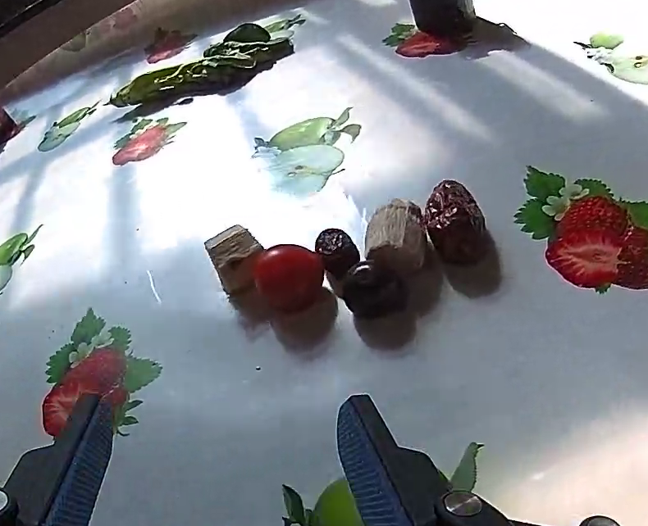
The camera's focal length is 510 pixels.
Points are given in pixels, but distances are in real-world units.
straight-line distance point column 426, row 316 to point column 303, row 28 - 39.4cm.
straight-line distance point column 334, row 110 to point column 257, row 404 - 22.9cm.
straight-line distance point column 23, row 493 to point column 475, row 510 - 7.7cm.
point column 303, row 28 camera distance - 49.3cm.
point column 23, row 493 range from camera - 6.8cm.
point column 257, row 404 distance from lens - 20.5cm.
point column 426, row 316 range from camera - 21.3cm.
